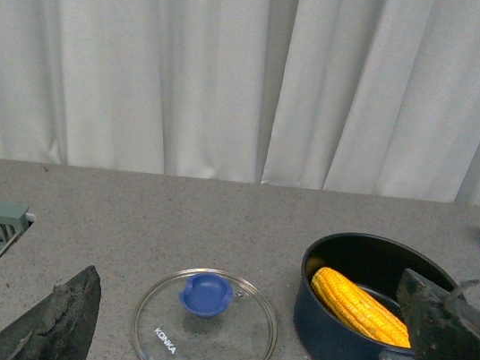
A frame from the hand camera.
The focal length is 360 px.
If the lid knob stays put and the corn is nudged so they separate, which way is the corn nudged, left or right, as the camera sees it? Right.
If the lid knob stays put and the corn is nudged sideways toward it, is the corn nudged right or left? Left.
